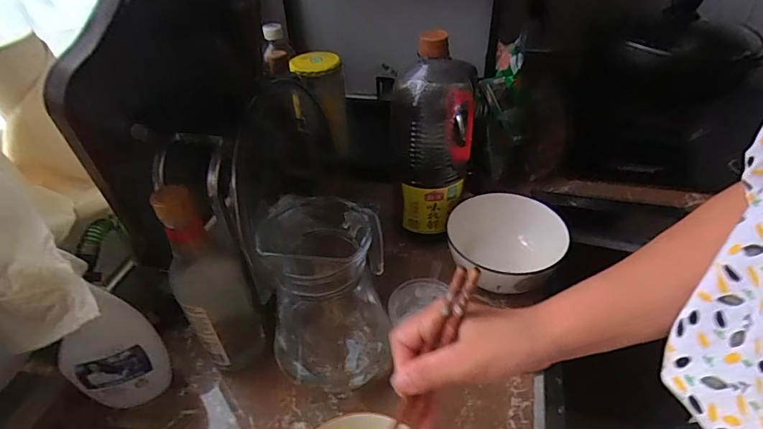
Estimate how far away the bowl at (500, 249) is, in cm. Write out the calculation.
Opposite edges: (448, 243), (570, 243)
Physical size ≈ 16.4 cm
Size in the image = 570 - 448 = 122 px
Focal length ≈ 440 px
Distance from the camera = focal length · physical size / size in the image = 440 · 16.4 / 122 = 59.1 cm
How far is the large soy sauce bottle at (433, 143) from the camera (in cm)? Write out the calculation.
Opposite edges: (437, 29), (425, 234)
Physical size ≈ 27.2 cm
Size in the image = √((437 - 425)² + (234 - 29)²) = 205 px
Distance from the camera = focal length · physical size / size in the image = 440 · 27.2 / 205 = 58.4 cm
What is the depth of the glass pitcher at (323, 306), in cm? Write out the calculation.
Opposite edges: (314, 195), (332, 392)
Physical size ≈ 21.1 cm
Size in the image = √((332 - 314)² + (392 - 195)²) = 198 px
Distance from the camera = focal length · physical size / size in the image = 440 · 21.1 / 198 = 46.9 cm
